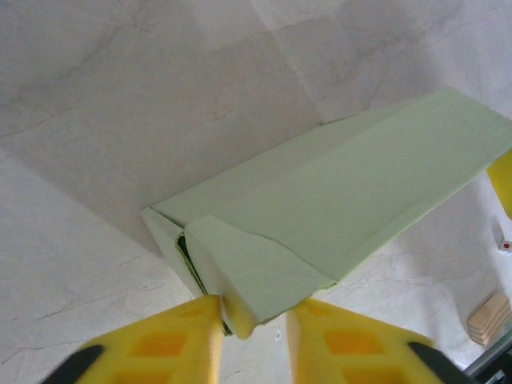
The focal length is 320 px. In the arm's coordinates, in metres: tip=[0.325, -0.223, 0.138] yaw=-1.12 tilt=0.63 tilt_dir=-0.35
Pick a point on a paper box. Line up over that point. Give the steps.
Paper box: at (352, 183)
Where the gripper would land: (170, 248)
Offset right in the picture ~ 0.043 m
Offset up in the picture ~ 0.038 m
Picture right, in the arm's axes = (cos(yaw), sin(yaw)) = (cos(-1.12), sin(-1.12)) = (0.436, -0.900)
Picture up, in the arm's axes = (-sin(yaw), cos(yaw)) = (0.900, 0.436)
Move = offset right * picture right + offset up * picture up = 0.043 * (0.436, -0.900) + 0.038 * (0.900, 0.436) = (0.053, -0.022) m
New position = tip + move = (0.325, -0.223) + (0.053, -0.022) = (0.378, -0.245) m
Length of the move = sqrt(0.053**2 + (-0.022)**2) = 0.057 m
Lined up before moving (within 0.02 m)? 0.057 >= 0.02, so no
